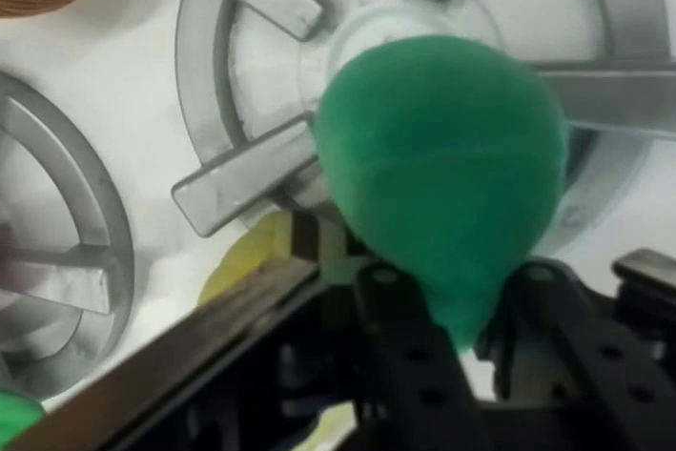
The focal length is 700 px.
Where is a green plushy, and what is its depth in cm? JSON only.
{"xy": [439, 121], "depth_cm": 13.7}
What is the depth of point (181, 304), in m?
0.115
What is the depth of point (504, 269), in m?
0.133
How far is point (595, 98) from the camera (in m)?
0.168
